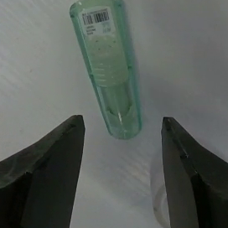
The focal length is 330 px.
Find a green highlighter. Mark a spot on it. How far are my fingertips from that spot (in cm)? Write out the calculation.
Where the fingertips would meet: at (120, 124), depth ≈ 14.9 cm
Green highlighter: at (107, 65), depth ≈ 17.7 cm
Forward = object depth − fingertip depth = 17.7 − 14.9 = 2.8 cm
Right of the fingertips ≈ -0.8 cm
Down from the fingertips ≈ -2.8 cm
Total distance = √(forward² + right² + down²) = √(2.8² + (-0.8)² + (-2.8)²) = 4.0 cm
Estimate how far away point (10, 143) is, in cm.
20.5
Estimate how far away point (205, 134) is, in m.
0.207
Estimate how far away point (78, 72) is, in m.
0.190
